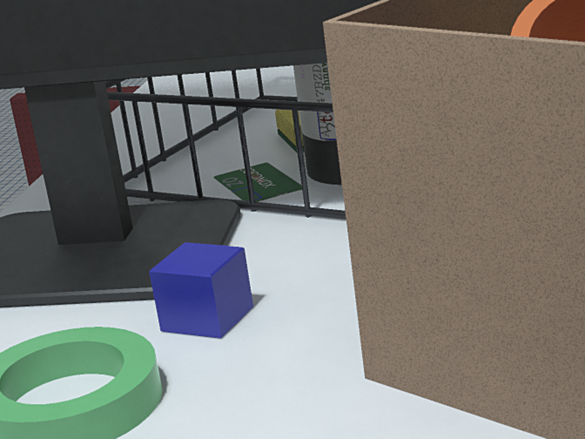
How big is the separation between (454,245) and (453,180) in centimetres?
3.7

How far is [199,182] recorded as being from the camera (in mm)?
1033

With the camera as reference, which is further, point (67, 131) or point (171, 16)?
point (67, 131)

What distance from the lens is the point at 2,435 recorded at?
0.702 m

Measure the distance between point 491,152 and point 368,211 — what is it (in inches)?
3.87

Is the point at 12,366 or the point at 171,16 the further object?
the point at 171,16

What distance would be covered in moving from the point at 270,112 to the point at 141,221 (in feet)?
1.019

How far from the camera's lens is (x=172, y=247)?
938mm

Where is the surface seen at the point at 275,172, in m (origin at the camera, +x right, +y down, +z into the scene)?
(-0.015, -0.042, 1.093)

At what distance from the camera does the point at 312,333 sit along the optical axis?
0.799m

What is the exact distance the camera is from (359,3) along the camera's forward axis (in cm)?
85.2

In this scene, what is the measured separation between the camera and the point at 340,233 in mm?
947

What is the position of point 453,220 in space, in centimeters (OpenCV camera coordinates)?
(8.5, 0.1, 64.0)

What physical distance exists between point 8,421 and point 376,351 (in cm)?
21.6

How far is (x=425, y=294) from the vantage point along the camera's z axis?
0.675m

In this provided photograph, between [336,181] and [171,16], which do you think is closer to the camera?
[171,16]

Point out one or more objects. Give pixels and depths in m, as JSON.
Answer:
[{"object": "block", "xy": [202, 289], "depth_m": 0.797}, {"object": "monitor", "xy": [82, 133], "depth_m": 0.932}, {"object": "card", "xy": [263, 182], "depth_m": 1.074}]

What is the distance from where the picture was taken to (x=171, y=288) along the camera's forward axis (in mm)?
808
